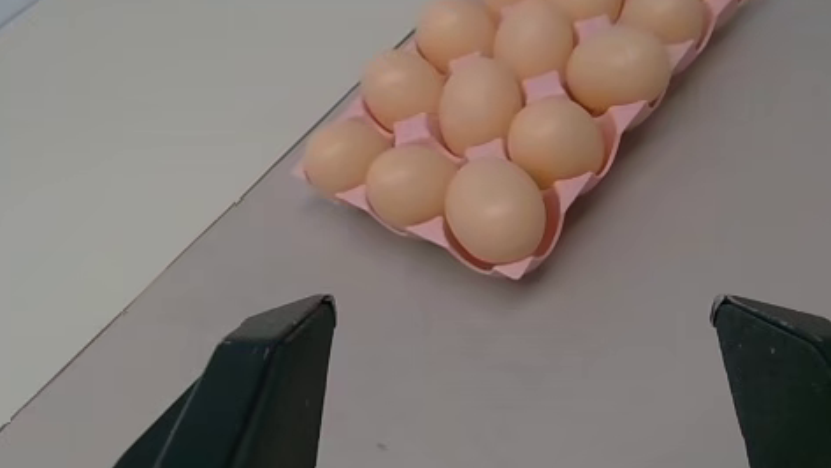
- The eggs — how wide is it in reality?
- 0.041 metres.
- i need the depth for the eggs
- 0.278 metres.
